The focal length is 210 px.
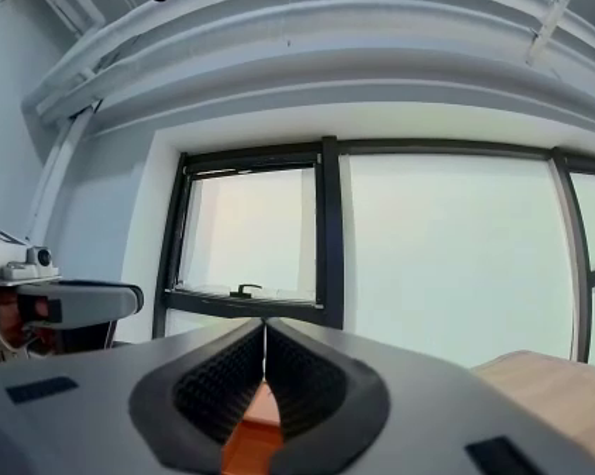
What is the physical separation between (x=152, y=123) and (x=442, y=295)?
5.910ft

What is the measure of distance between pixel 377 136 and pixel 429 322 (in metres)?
0.98

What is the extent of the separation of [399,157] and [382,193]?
0.26 meters

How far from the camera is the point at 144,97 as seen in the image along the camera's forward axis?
0.91m

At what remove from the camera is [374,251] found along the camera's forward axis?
103.5 cm

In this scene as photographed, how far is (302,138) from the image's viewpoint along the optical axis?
3.563ft

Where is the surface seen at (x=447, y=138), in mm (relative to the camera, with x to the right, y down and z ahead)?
(882, -538, 1033)

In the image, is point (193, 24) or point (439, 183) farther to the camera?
point (439, 183)

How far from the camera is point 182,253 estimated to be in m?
1.14

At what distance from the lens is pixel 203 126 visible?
92.1cm

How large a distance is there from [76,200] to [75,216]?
0.382ft

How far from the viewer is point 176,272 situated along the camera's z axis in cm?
109.0

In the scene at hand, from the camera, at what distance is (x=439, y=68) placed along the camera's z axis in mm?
803

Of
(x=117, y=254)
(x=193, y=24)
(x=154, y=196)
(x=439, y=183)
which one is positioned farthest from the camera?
(x=439, y=183)

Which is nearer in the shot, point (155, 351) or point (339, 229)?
point (155, 351)

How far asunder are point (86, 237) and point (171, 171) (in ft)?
2.08

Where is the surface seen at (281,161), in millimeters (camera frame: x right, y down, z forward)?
(-83, -412, 1099)

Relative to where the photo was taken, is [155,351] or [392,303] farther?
[392,303]

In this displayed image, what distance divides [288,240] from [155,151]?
0.88 metres

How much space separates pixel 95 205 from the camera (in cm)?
88.1

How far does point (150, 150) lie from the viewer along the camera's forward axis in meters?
0.90

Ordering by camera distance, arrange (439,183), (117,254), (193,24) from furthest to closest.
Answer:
(439,183) → (117,254) → (193,24)

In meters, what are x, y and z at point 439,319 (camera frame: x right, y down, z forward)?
(0.688, 0.403, 0.932)
